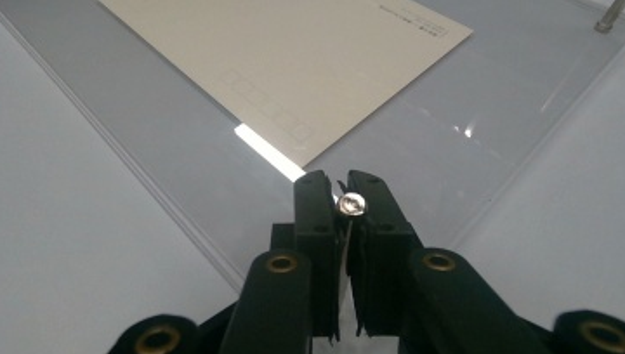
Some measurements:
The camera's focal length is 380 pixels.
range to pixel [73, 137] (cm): 17
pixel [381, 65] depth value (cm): 20
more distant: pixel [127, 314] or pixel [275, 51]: pixel [275, 51]
